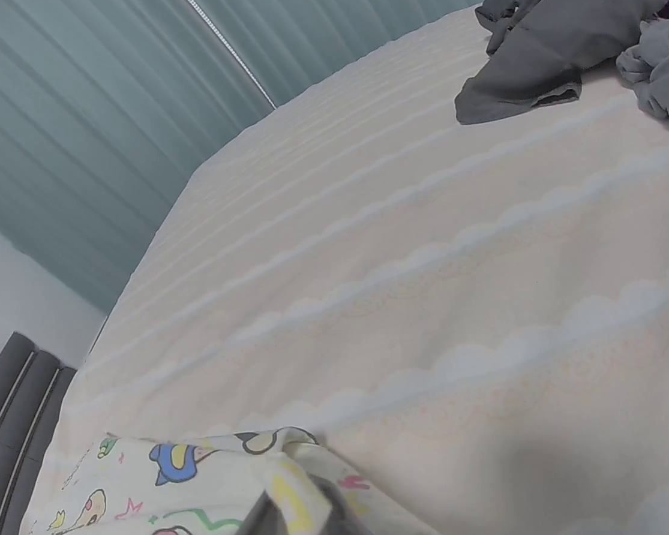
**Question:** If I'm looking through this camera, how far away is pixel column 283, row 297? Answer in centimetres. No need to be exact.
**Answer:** Maybe 23 centimetres.

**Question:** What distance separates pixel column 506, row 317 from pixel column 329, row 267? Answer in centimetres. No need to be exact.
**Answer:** Roughly 12 centimetres in a straight line.

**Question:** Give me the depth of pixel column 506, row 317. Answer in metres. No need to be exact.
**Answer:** It's roughly 0.13 metres from the lens.

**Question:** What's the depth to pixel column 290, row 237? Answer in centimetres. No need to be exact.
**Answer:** It's about 29 centimetres away.

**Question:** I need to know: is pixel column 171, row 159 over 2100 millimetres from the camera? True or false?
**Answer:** false

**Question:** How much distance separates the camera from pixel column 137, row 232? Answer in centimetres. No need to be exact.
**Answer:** Approximately 156 centimetres.

